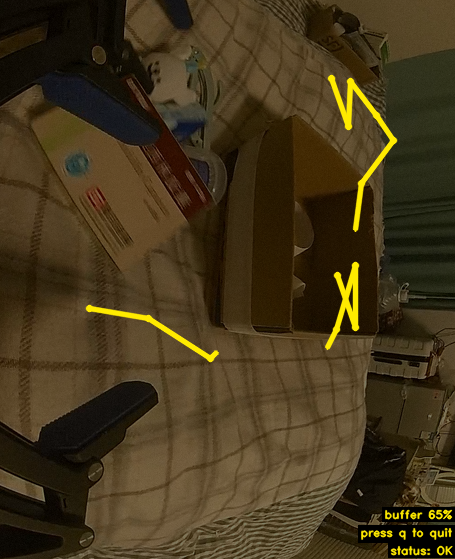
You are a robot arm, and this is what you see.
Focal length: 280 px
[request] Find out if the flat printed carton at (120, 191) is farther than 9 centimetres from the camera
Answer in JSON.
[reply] {"estimate": true}
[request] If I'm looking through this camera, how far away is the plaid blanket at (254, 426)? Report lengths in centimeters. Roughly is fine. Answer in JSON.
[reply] {"estimate_cm": 28}
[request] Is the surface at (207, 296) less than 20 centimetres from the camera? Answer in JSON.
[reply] {"estimate": false}
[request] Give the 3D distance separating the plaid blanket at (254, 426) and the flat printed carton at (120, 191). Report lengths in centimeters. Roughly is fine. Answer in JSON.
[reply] {"estimate_cm": 27}
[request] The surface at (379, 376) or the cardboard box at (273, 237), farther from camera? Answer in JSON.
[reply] {"estimate": "surface at (379, 376)"}
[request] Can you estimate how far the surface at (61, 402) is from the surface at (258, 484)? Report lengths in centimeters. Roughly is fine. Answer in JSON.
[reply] {"estimate_cm": 26}
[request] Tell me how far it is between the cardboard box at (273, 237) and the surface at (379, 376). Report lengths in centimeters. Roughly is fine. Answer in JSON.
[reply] {"estimate_cm": 202}
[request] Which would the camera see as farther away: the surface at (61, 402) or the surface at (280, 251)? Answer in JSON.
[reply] {"estimate": "surface at (280, 251)"}
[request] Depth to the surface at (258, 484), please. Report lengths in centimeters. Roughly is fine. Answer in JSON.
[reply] {"estimate_cm": 27}
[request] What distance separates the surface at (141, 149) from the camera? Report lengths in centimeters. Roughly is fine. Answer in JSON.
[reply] {"estimate_cm": 15}
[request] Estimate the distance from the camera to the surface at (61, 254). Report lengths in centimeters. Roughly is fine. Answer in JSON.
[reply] {"estimate_cm": 14}
